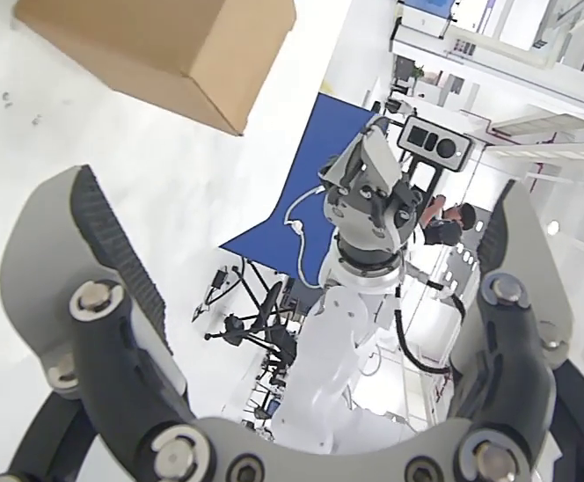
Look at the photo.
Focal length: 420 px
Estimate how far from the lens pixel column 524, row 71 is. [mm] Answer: 5798
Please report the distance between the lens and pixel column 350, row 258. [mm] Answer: 397
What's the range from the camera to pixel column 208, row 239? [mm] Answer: 537
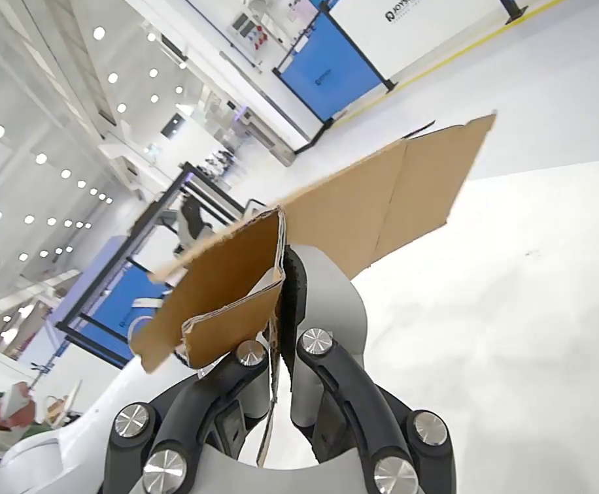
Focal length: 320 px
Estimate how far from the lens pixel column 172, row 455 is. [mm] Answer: 59
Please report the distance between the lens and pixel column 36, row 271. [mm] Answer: 5339
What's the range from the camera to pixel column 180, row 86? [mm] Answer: 5536
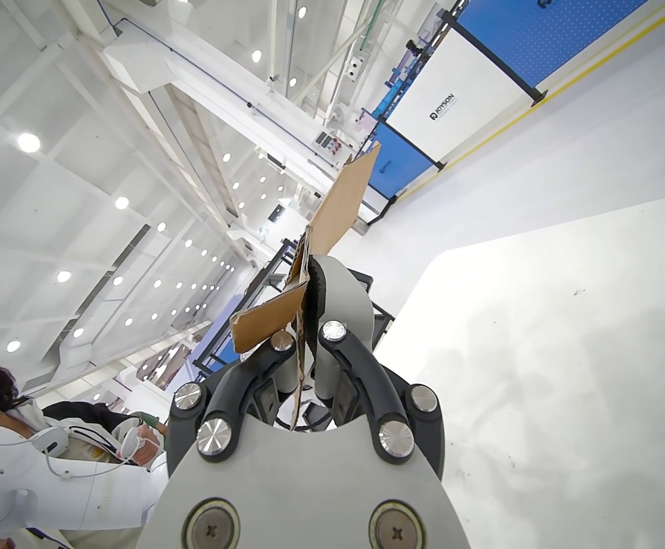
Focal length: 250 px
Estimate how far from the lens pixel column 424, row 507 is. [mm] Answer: 47
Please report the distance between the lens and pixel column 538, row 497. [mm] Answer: 200
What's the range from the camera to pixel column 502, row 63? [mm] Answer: 2066
